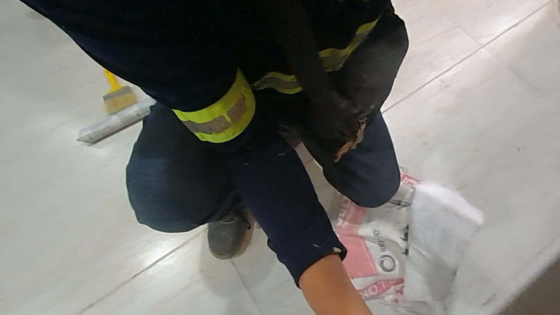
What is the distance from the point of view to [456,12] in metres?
1.028

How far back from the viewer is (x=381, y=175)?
509 mm

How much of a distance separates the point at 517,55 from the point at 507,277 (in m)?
0.816

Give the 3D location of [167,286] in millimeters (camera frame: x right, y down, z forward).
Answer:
(-324, 371, 700)

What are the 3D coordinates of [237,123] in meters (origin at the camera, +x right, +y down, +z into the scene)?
(-0.047, -0.038, 0.269)

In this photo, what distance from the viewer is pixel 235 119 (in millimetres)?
265

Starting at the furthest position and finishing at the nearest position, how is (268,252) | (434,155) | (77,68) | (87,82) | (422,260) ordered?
(87,82) > (77,68) > (434,155) > (268,252) > (422,260)

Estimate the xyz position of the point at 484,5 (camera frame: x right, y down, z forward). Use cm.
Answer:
(87.9, -65.4, 104.4)

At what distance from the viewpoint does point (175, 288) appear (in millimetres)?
696

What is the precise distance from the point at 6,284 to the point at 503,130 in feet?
5.413

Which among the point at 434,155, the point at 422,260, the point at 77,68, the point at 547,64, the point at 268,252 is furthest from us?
the point at 77,68

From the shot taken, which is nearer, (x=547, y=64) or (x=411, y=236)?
(x=411, y=236)

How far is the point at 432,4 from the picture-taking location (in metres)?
1.050

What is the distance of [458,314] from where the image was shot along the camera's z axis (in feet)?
2.237

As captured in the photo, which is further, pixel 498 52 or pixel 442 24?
pixel 442 24

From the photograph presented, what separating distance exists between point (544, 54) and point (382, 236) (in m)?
1.039

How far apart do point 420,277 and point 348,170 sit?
28.8 centimetres

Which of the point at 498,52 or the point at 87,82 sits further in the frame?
the point at 87,82

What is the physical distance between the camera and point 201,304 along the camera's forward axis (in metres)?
0.677

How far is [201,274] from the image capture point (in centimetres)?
69.9

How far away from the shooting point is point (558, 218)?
2.410ft

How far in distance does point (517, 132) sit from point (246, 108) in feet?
3.384

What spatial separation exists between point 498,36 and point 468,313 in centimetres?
102.8
